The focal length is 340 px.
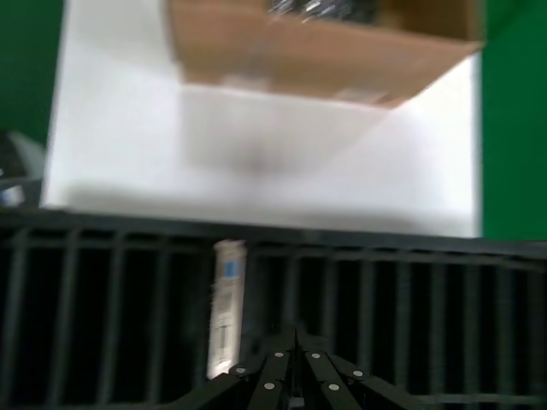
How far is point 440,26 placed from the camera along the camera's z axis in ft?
1.307

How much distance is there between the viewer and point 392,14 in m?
0.500

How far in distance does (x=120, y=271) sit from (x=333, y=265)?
200mm

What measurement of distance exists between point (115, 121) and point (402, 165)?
15.42 inches

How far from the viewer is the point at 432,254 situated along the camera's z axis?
347 mm

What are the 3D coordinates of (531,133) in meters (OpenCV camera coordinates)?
(0.583, -0.167, 0.754)

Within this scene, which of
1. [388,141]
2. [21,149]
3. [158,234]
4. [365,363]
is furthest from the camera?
[21,149]

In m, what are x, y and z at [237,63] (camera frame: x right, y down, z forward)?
(-0.043, -0.163, 0.380)

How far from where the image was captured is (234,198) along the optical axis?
436 millimetres

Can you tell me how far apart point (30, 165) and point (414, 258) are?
35.90 inches

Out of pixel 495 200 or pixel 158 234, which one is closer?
pixel 158 234

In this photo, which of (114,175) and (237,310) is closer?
(237,310)

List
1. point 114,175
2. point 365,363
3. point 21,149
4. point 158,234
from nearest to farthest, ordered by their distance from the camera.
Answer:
point 158,234 → point 365,363 → point 114,175 → point 21,149

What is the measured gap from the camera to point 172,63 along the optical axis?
438 millimetres

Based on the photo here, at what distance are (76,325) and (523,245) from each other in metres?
0.443

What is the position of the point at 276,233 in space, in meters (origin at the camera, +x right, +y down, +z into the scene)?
(0.001, 0.024, 0.302)

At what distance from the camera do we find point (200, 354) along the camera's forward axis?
30.6cm

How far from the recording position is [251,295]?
1.042 feet

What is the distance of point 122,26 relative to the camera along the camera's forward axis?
0.430 meters

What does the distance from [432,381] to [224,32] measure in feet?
1.326

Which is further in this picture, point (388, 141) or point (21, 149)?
point (21, 149)

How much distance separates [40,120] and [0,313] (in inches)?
36.75

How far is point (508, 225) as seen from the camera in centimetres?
80.9
